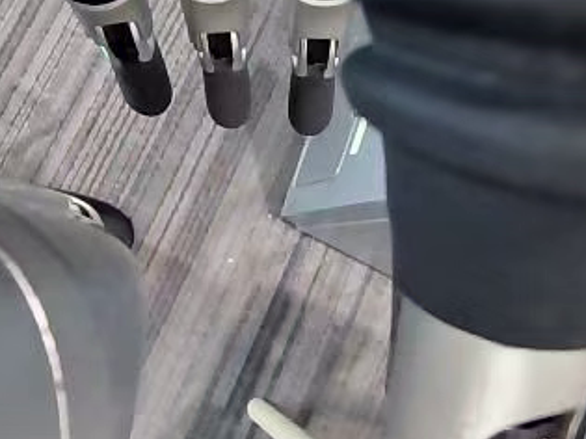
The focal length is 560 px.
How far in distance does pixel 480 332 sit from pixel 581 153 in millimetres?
27

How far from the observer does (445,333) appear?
0.07 meters

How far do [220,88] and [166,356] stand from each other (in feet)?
1.38

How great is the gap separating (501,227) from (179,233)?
1.680 feet

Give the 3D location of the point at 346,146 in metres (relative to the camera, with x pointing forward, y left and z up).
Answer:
(0.506, -0.048, 0.065)

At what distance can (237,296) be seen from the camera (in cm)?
56.6

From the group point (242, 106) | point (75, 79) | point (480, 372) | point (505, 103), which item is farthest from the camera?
point (75, 79)

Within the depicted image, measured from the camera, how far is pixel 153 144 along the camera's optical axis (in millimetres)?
547

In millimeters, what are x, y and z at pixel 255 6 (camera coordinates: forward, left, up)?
(604, 40, 224)

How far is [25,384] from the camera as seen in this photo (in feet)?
0.37

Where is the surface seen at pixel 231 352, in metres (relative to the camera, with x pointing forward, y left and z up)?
(0.559, 0.063, -0.135)

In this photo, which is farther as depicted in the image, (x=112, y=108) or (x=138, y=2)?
(x=112, y=108)

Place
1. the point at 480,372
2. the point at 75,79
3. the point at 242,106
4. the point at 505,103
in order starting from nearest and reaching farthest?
the point at 505,103 < the point at 480,372 < the point at 242,106 < the point at 75,79

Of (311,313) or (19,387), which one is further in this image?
(311,313)

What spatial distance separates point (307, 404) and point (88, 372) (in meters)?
0.48

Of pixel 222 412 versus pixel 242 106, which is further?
pixel 222 412

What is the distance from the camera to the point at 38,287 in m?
0.13

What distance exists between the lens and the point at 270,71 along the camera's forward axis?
1.980ft

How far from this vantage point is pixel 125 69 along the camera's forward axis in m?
0.14

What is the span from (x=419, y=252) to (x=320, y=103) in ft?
0.32

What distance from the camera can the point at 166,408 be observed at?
1.738ft

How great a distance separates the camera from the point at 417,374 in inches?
3.00

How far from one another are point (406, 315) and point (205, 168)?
1.664ft
